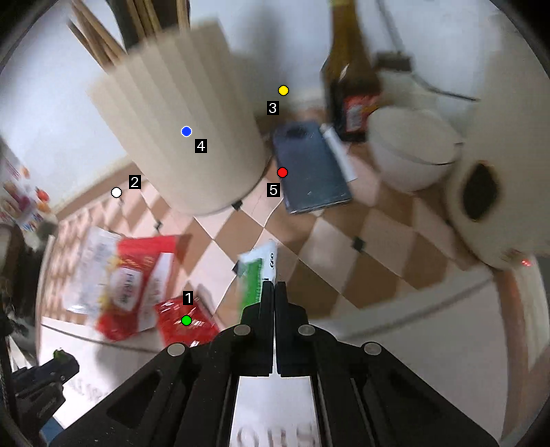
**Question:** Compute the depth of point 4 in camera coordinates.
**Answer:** about 15.4 centimetres

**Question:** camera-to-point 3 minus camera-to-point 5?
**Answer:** about 3.9 centimetres

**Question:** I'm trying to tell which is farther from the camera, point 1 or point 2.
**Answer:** point 2

